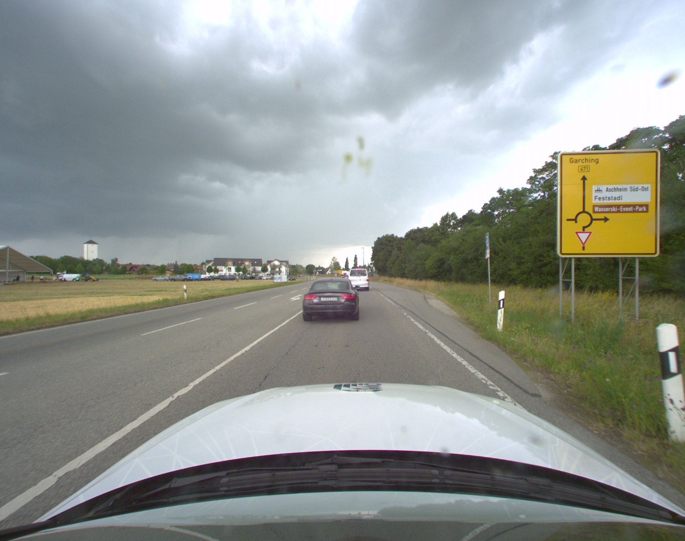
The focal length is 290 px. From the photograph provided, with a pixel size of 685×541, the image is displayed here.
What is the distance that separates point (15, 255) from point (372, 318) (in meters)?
91.2

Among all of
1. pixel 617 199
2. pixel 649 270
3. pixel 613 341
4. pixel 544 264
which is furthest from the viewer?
pixel 544 264

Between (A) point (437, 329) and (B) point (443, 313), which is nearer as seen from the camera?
(A) point (437, 329)

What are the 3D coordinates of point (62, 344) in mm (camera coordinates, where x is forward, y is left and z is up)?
(7256, 6659, -1741)

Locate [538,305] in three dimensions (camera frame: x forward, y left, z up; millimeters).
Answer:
(9869, -6804, -1220)

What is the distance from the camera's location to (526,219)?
25.8m

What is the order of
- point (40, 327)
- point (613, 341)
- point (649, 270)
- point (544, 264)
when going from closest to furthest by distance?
1. point (613, 341)
2. point (40, 327)
3. point (649, 270)
4. point (544, 264)

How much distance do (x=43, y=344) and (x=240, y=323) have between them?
14.7 ft

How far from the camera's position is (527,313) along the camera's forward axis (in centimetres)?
862

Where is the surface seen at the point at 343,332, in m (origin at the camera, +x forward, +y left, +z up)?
(7.75, -0.05, -1.64)

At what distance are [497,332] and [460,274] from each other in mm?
28284

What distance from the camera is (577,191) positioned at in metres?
7.94

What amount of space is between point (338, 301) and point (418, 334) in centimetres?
261

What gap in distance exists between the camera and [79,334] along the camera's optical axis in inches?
330

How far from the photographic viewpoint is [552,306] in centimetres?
941

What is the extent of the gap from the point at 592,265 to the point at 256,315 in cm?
1712

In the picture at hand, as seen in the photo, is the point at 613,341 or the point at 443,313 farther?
the point at 443,313

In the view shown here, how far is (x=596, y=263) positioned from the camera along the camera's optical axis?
14371mm

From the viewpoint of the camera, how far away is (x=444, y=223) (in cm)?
5430

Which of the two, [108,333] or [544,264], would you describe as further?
[544,264]

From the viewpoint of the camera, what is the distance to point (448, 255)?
1276 inches

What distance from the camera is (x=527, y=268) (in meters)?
18.5

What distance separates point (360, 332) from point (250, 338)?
270cm
